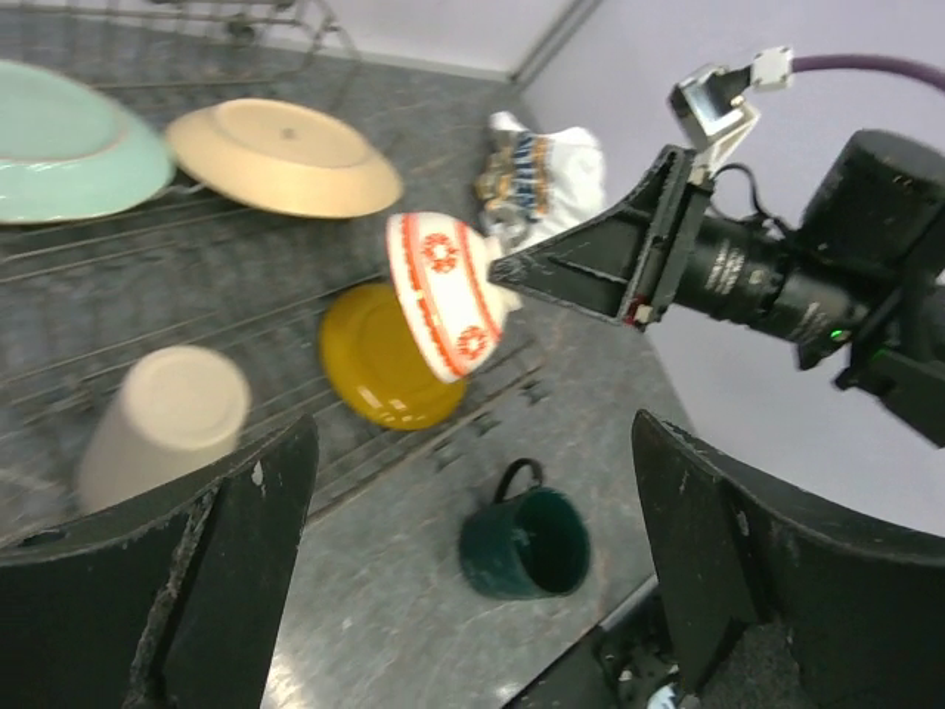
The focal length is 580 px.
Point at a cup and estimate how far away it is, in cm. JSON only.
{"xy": [507, 547], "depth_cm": 45.8}
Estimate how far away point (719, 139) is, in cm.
32.7
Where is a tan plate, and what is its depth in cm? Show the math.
Location: (276, 155)
Edge pixels: (168, 139), (397, 175)
Apparent size = √((397 − 168)² + (175 − 139)²) = 232 px
Actual size ≈ 19.2 cm
Depth = focal length × actual size ÷ apparent size = 580 × 19.2 ÷ 232 = 48.0 cm
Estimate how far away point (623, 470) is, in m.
0.691
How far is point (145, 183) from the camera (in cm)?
41.3
